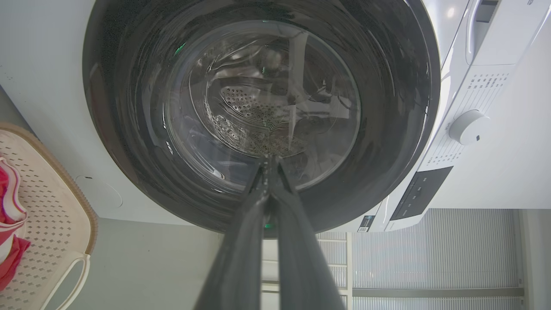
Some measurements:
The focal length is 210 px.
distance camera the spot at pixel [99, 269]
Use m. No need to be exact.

about 0.56 meters

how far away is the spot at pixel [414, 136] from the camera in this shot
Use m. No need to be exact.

about 0.30 meters

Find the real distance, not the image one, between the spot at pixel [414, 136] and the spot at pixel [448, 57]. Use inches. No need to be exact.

about 5 inches

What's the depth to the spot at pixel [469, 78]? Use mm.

about 309 millimeters

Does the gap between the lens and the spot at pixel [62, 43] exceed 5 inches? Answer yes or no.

yes

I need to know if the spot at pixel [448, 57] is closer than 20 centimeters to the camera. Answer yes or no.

no

